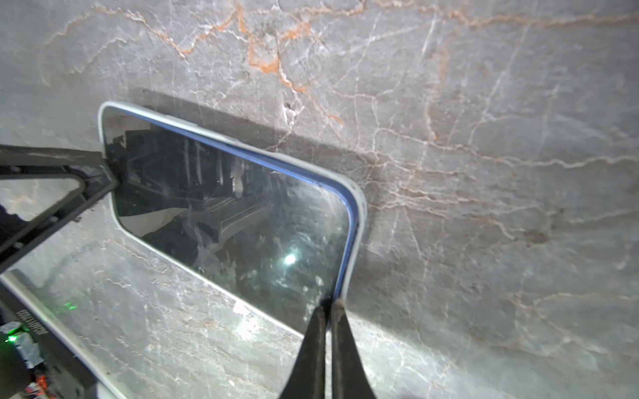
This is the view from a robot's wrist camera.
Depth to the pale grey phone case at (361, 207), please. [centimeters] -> Roughly 8.8cm.
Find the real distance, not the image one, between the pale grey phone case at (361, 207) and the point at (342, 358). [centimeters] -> Best guess: 4.7cm.
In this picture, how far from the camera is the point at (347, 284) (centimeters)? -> Roughly 9.5cm from the viewpoint.
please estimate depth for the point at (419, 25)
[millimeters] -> It's roughly 73mm from the lens.
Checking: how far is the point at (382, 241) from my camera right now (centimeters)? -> Estimated at 9.3cm.
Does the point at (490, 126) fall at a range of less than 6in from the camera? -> yep
